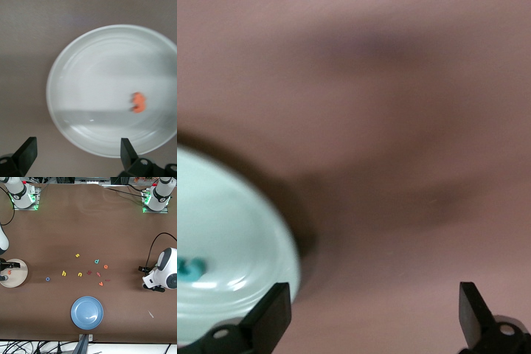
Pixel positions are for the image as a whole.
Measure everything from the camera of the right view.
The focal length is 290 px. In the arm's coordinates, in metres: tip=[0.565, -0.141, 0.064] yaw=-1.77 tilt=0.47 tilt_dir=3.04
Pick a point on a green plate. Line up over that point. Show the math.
Green plate: at (214, 243)
Where the gripper would land: (375, 211)
Gap right in the picture ≈ -0.130 m
Gap up in the picture ≈ -0.020 m
Picture right, in the arm's axes = (cos(yaw), sin(yaw)) = (cos(-1.77), sin(-1.77)) = (-0.198, -0.980)
Picture up, in the arm's axes = (-sin(yaw), cos(yaw)) = (0.980, -0.198)
Move = gap right × picture right + gap up × picture up = -0.130 × (-0.198, -0.980) + (-0.020) × (0.980, -0.198) = (0.006, 0.131) m
Target = tip + move = (0.565, -0.141) + (0.006, 0.131) = (0.571, -0.010) m
Distance to move = √(0.006² + 0.131²) = 0.131 m
Lined up already (within 0.02 m)? 0.131 ≥ 0.02, so no
